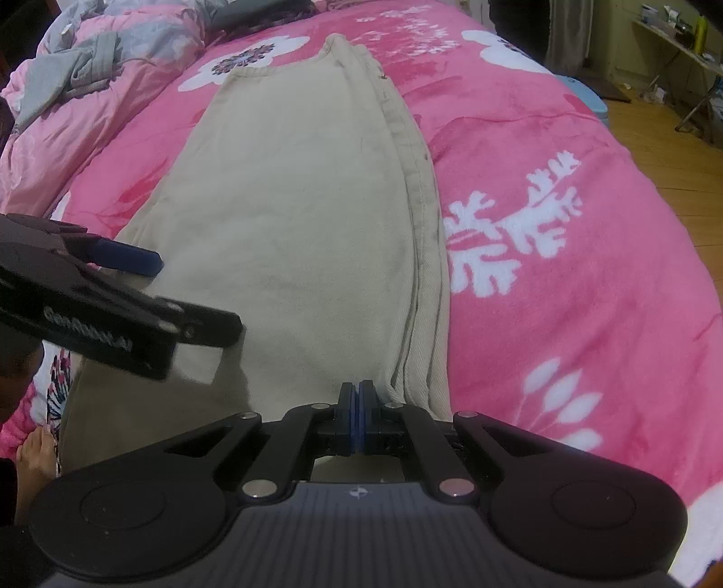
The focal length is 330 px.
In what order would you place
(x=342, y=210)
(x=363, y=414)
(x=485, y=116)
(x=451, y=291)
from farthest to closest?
(x=485, y=116)
(x=342, y=210)
(x=451, y=291)
(x=363, y=414)

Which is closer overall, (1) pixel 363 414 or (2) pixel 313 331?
(1) pixel 363 414

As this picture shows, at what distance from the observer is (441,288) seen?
0.16m

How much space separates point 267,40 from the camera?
0.52m

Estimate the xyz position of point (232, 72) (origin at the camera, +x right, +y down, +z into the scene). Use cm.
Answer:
(-15.2, -28.7, 31.0)

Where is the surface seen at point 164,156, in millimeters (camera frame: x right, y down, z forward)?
(-229, -182, 318)

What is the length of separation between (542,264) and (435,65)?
0.29 m

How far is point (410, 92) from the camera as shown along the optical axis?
27.0 cm

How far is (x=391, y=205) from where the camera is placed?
186 mm

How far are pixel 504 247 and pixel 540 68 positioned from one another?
12.39 inches

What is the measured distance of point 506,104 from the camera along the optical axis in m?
0.24

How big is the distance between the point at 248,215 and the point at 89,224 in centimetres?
26.6

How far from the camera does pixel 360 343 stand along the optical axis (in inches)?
6.35

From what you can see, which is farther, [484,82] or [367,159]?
[484,82]

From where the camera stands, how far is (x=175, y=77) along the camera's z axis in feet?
1.68

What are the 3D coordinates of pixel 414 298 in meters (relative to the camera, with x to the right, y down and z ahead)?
(0.026, -0.006, 0.157)

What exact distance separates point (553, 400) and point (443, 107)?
0.814ft

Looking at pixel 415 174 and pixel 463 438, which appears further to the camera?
pixel 415 174

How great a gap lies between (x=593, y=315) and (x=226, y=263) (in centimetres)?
20.9

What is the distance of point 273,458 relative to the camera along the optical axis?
0.07 metres

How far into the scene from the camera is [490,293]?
16.2 cm

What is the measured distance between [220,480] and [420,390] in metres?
0.09

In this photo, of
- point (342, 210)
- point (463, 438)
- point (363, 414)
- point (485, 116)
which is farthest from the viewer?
point (485, 116)
